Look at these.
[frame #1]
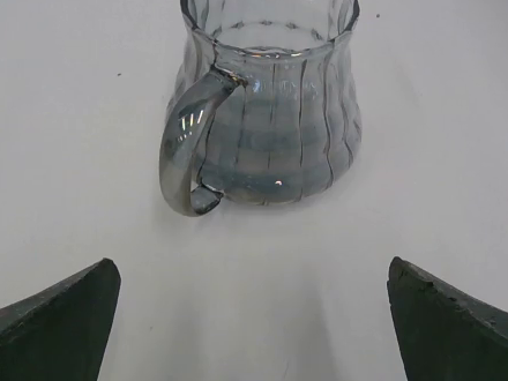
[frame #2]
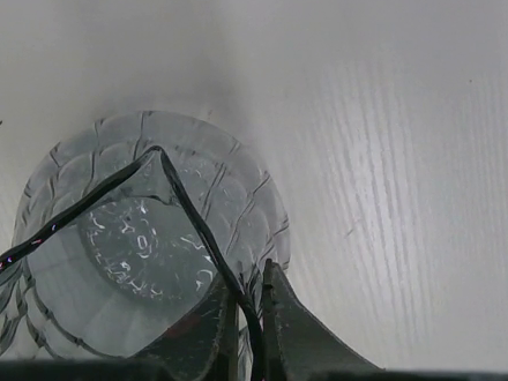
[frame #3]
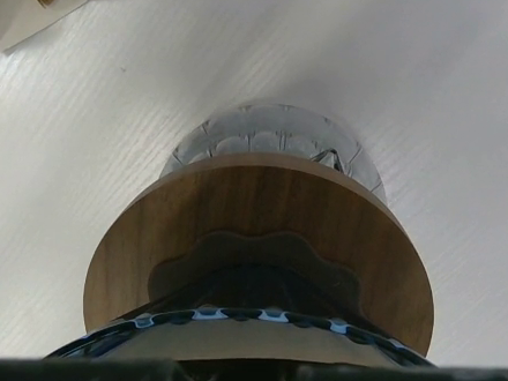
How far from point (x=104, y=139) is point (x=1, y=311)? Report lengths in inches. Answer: About 5.0 inches
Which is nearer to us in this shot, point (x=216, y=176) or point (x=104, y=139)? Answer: Point (x=216, y=176)
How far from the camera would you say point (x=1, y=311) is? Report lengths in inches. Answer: About 10.4 inches
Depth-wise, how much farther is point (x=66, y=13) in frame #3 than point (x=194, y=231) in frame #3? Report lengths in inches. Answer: About 3.7 inches
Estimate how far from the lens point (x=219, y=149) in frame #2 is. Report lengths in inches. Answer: About 7.5 inches
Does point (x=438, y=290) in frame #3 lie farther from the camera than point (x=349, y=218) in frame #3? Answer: Yes
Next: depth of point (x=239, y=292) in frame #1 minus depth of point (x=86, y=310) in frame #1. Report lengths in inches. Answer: About 3.9 inches
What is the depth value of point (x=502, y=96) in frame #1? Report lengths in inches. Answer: About 12.0 inches
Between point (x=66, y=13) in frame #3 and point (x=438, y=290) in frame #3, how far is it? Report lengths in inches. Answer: About 9.0 inches
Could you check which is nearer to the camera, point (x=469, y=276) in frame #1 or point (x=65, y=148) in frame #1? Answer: Point (x=469, y=276) in frame #1
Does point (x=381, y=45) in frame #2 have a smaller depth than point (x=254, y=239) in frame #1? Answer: Yes
